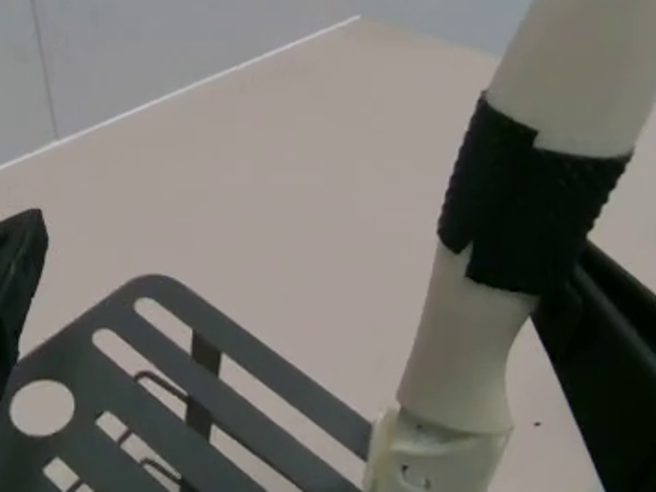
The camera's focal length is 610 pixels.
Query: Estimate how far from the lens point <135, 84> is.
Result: about 635 millimeters
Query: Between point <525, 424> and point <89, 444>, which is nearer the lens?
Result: point <89, 444>
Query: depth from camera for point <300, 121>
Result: about 713 millimeters
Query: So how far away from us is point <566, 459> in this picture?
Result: about 402 millimeters
